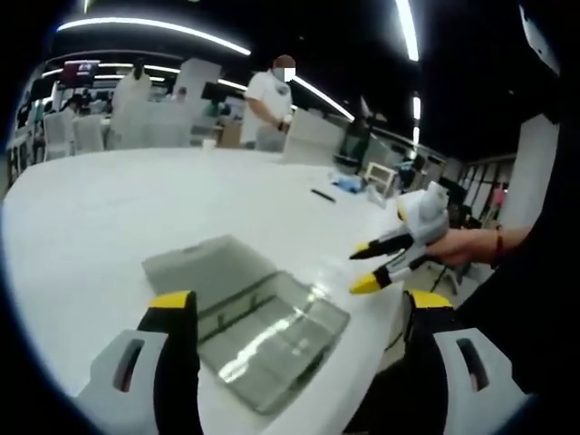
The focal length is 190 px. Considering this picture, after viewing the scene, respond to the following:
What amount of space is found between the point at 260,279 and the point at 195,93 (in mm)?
5280

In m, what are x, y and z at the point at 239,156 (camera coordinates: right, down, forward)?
(-0.344, -0.323, 1.076)

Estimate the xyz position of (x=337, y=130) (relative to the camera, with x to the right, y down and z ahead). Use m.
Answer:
(0.343, -0.692, 1.546)

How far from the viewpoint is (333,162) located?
1.73 metres

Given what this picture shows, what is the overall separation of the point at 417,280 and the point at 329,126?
186.3 cm

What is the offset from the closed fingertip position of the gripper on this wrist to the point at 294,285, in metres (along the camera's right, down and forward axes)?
(-0.001, 0.051, 0.123)

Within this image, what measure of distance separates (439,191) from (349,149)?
1.83 m

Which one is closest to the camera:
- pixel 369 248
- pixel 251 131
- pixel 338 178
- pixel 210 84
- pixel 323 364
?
pixel 323 364

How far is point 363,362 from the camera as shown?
0.19m

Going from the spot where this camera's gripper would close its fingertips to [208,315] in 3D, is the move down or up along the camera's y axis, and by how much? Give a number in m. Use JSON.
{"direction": "down", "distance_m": 0.061}

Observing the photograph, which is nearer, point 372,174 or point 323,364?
point 323,364

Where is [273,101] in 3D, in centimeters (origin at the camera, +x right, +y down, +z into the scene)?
(-20.6, -92.0, 142.0)

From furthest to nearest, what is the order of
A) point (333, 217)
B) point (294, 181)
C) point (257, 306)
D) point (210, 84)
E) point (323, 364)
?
point (210, 84) → point (294, 181) → point (333, 217) → point (257, 306) → point (323, 364)

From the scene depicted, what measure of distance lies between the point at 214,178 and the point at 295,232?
37.1cm

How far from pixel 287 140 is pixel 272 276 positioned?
3.298 ft

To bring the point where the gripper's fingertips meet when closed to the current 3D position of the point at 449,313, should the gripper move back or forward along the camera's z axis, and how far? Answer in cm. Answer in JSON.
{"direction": "back", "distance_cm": 6.1}

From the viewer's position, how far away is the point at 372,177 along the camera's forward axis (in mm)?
1218

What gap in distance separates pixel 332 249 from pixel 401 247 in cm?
17.0

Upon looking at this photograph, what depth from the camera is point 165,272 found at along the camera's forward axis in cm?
20.2

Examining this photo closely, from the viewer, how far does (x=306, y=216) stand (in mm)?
563

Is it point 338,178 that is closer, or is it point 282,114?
point 338,178

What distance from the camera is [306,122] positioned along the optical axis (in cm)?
117.3

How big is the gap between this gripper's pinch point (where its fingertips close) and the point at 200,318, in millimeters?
121

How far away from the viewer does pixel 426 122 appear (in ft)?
13.14

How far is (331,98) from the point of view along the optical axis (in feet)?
14.97

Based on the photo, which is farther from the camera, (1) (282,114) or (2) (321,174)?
(1) (282,114)

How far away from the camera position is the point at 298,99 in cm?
438.6
